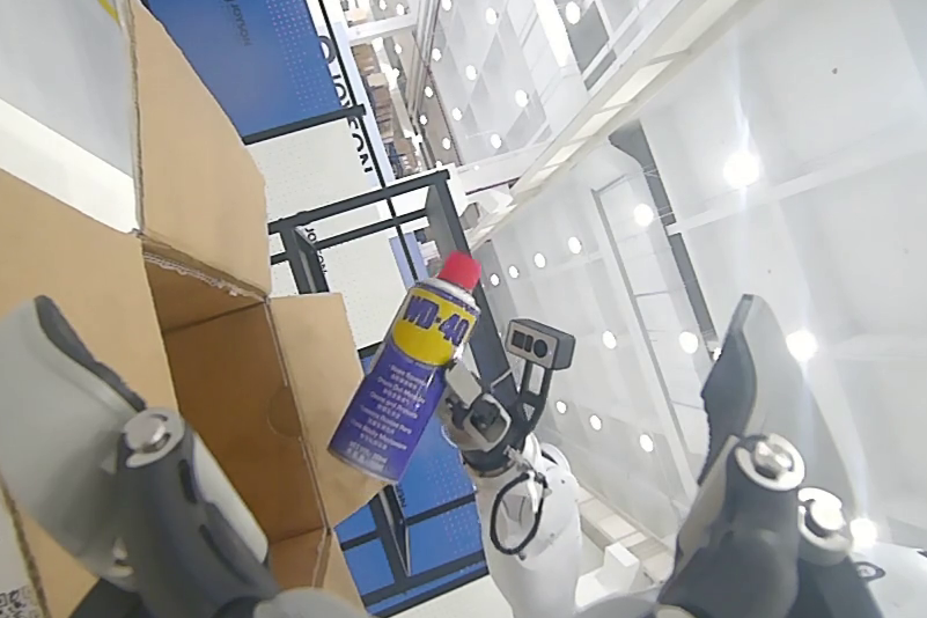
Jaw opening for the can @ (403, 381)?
55 millimetres
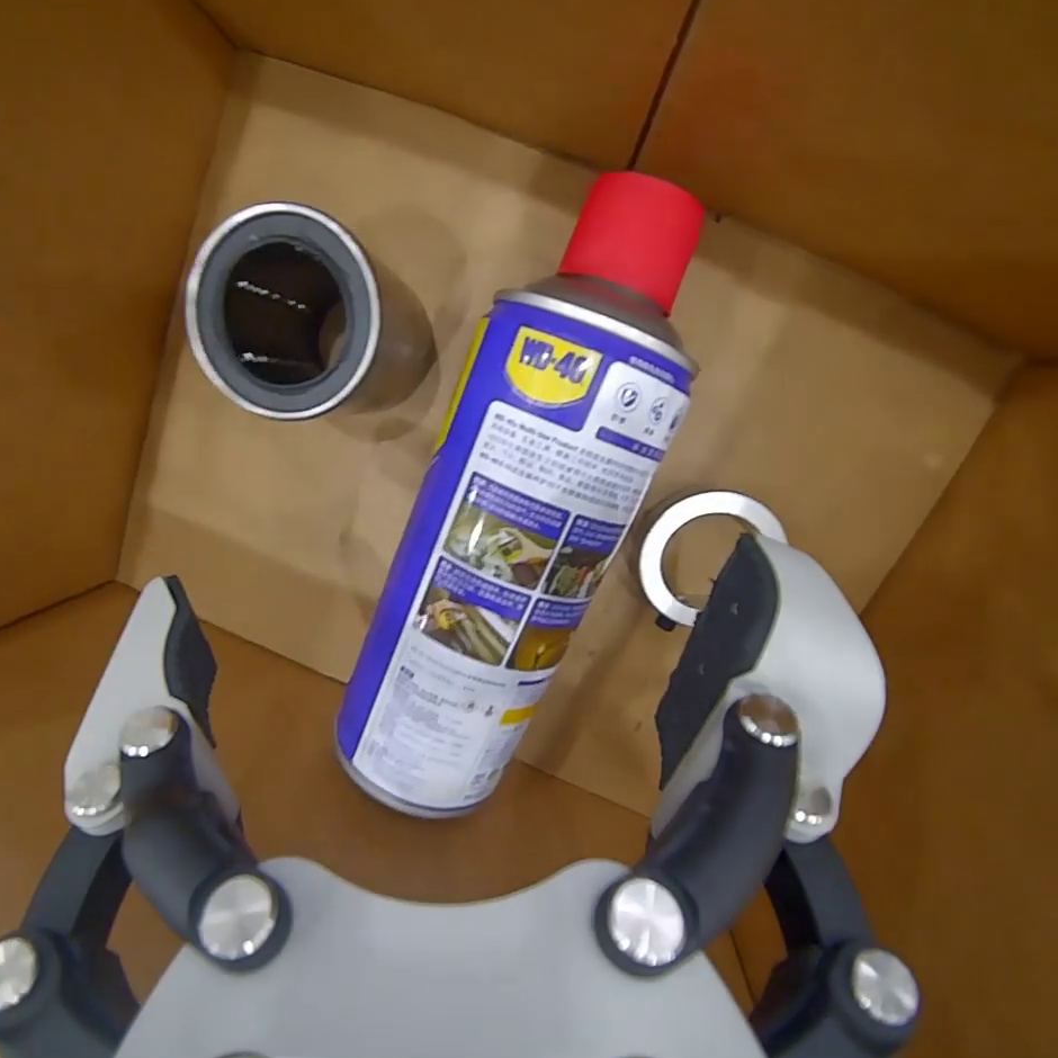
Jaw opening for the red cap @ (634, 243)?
31 millimetres
